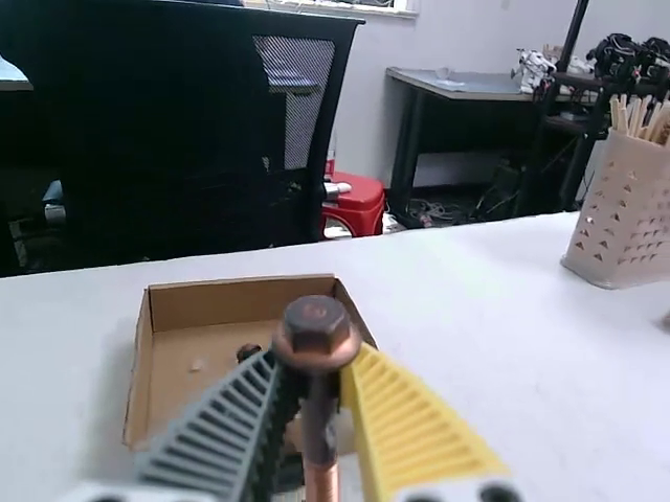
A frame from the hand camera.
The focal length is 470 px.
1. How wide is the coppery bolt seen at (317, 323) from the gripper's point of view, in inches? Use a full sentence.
Measured across, the coppery bolt seen at (317, 323) comes to 0.6 in.
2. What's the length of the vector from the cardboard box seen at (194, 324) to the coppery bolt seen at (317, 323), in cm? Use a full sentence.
The 3D distance between the cardboard box seen at (194, 324) and the coppery bolt seen at (317, 323) comes to 31.5 cm.
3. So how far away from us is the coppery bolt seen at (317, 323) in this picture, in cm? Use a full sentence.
The camera sees the coppery bolt seen at (317, 323) at a depth of 11.1 cm.
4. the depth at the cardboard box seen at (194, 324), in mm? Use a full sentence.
In camera coordinates, the cardboard box seen at (194, 324) has a depth of 401 mm.
